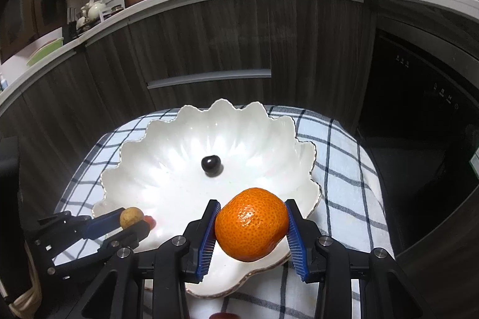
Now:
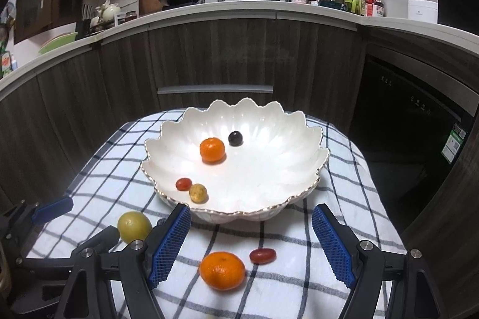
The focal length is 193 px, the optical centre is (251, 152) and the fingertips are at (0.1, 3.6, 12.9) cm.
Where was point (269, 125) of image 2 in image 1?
[250, 135]
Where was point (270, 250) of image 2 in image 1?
[231, 318]
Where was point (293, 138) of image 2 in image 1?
[279, 155]
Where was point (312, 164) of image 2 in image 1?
[302, 199]
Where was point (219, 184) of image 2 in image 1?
[179, 220]
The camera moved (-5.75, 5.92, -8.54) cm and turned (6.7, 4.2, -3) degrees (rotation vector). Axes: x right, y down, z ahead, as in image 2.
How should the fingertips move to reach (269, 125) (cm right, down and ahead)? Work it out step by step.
Match in image 1: (250, 135)
Lens distortion: small
Without the rotation = (250, 135) rotated by (-6.7, -4.2, 3) degrees = (236, 157)
Disparity in x = 236 - 269 = -33 px
Pixels from centre = 236 - 251 = -15 px
Depth = (focal length * move right - pixels from centre * move ahead) / disparity = (193 * (-5.75) - (-15) * (-8.54)) / (-33) = (-1109.75 - 128.1) / (-33) = -1237.85 / (-33) = 37.5 cm
Right of the camera = (x - centre x) * depth / focal length = (269 - 251) * 37.5 / 193 = 3.5 cm
Down from the camera = (y - centre y) * depth / focal length = (125 - 152) * 37.5 / 193 = -5.2 cm
Offset = (right, down, depth) - fingertips = (3.5, -5.2, 37.5) - (0.1, 3.6, 12.9) = (3.4, -8.8, 24.6) cm
Between the fingers? no
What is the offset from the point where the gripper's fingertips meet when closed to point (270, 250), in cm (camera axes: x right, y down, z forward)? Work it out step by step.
Match in image 1: (231, 318)
Lens distortion: too large to triangulate
Depth by eye: about 19.6 cm
Right of the camera: about 2.0 cm
Down from the camera: about 11.0 cm
Offset = (right, down, depth) - fingertips = (2.0, 11.0, 19.6) - (0.1, 3.6, 12.9) = (1.9, 7.4, 6.7) cm
Between the fingers? no
